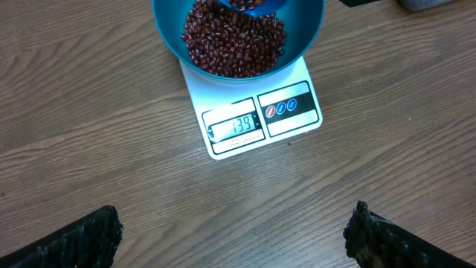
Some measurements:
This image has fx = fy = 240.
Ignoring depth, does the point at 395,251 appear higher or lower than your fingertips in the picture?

Lower

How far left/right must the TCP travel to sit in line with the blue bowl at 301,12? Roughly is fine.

Right by 3 inches

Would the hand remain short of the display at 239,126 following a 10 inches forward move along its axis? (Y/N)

N

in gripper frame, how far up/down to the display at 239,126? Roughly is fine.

Down by 2 inches

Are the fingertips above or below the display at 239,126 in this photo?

Below

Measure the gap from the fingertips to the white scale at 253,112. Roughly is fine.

About 9 inches

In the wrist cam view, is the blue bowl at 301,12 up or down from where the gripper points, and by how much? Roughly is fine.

Up by 3 inches

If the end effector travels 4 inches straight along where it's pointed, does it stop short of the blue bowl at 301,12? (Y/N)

Y

